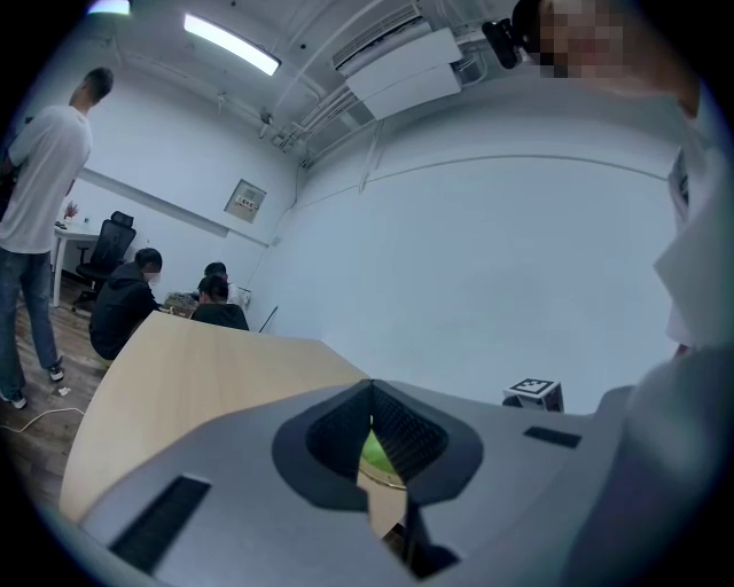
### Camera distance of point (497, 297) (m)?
Approximately 0.595 m.

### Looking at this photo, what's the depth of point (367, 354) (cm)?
Around 93.1 cm.

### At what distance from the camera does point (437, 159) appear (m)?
0.976 m or so.

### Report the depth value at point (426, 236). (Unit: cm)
The camera is 89.2 cm from point (426, 236).

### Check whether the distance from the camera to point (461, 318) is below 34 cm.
No

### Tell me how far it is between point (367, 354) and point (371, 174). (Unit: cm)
Straight line: 154.5 cm.

